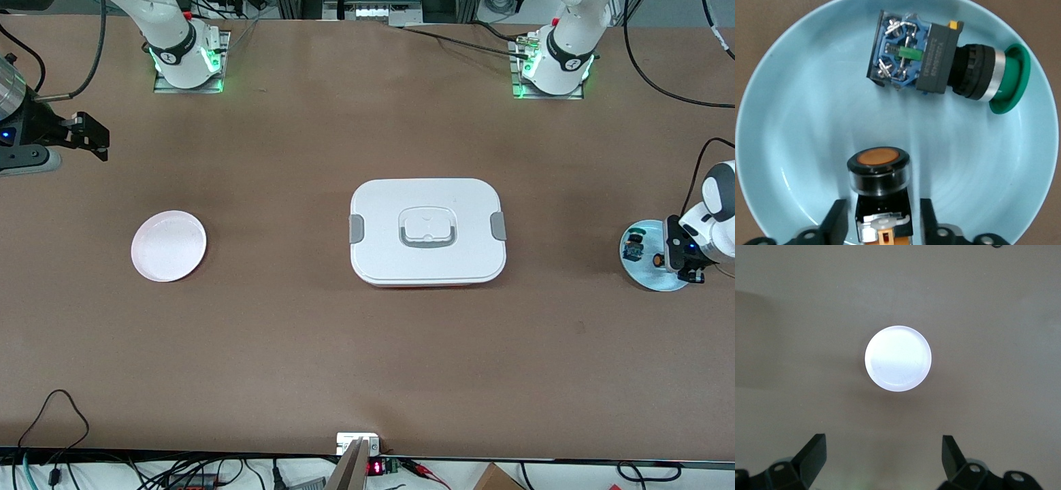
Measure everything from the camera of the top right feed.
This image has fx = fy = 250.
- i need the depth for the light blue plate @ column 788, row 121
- The depth is 14.9 cm.
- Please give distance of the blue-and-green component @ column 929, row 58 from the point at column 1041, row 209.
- Somewhere around 14.3 cm.
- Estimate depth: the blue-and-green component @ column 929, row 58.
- Its depth is about 11.9 cm.
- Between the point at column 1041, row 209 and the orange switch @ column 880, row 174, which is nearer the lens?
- It looks like the orange switch @ column 880, row 174 is nearer.
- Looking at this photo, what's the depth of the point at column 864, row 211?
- Depth: 13.4 cm.
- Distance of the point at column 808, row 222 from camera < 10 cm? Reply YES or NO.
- NO
